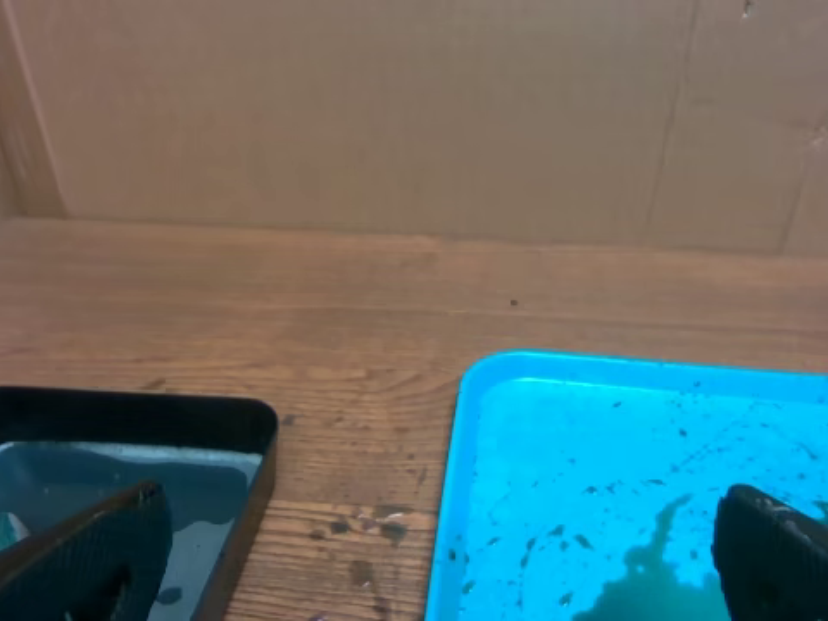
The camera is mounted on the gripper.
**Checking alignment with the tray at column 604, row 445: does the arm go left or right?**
right

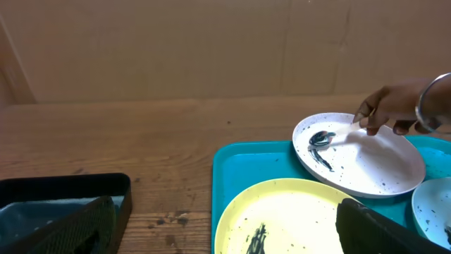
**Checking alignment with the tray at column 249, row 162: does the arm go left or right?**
right

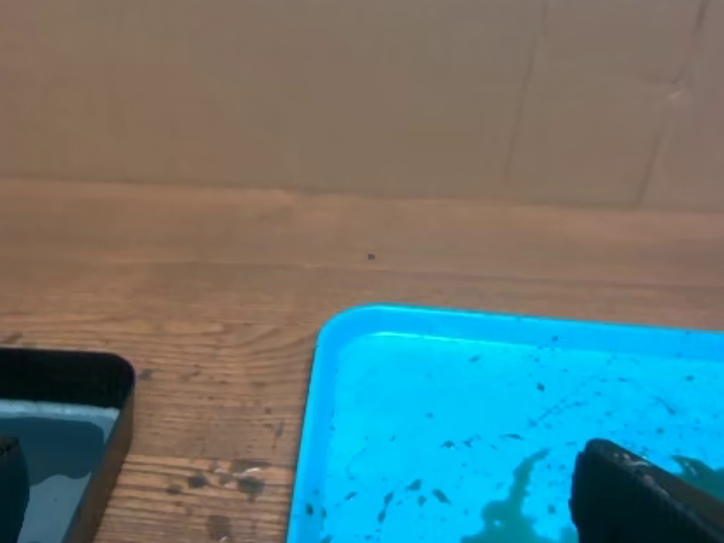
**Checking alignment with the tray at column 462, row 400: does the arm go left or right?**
right

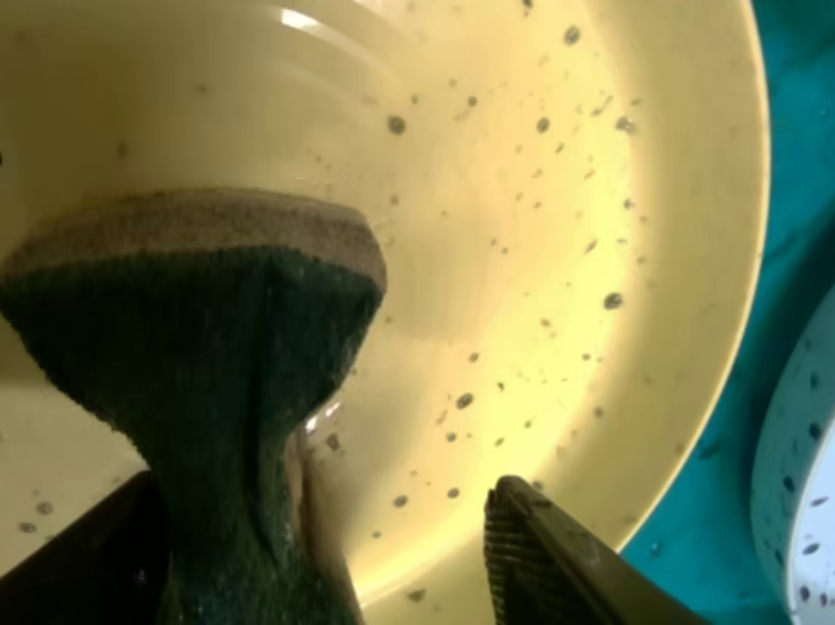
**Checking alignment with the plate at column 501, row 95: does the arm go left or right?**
right

